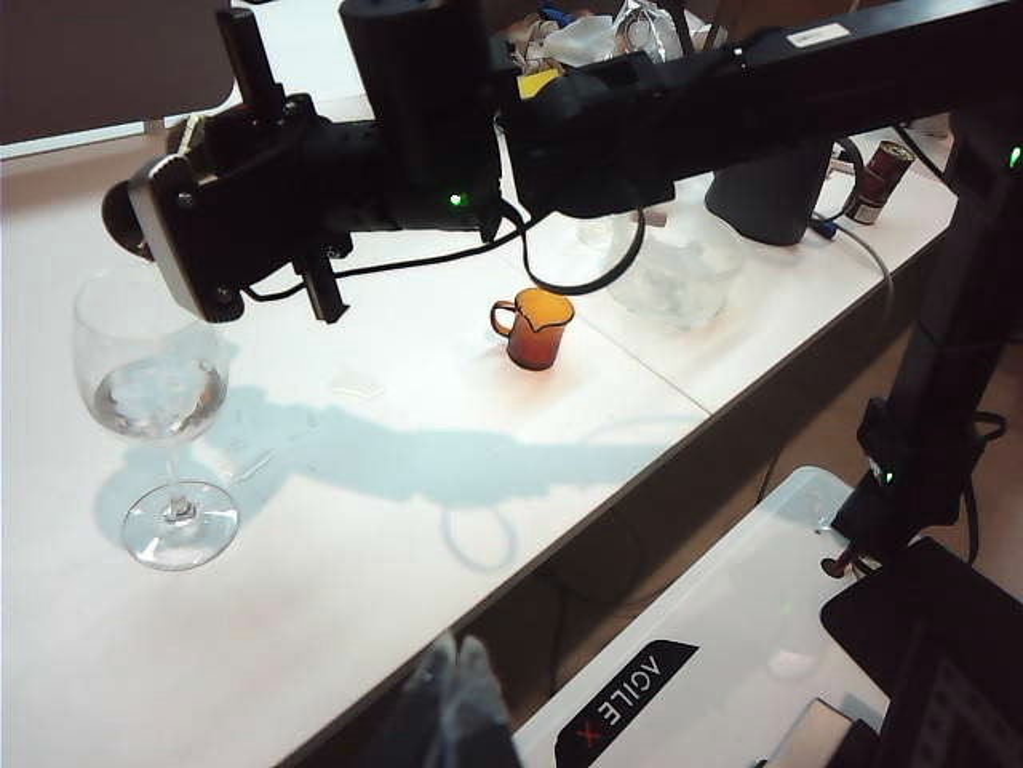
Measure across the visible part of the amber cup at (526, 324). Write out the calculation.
Real size: about 7.3 cm
Edge pixels: (512, 359), (541, 290)
Size in pixels = sqrt((541 - 512)^2 + (359 - 290)^2) = 75 px
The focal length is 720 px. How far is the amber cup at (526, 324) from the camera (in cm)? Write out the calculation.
Distance = focal length * real size / size in pixels = 720 * 7.3 / 75 = 70.1 cm
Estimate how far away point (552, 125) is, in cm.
34.6
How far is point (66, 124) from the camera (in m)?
0.774
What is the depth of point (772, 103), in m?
0.358
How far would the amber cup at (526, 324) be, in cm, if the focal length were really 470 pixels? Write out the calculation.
Distance = focal length * real size / size in pixels = 470 * 7.3 / 75 = 45.7 cm
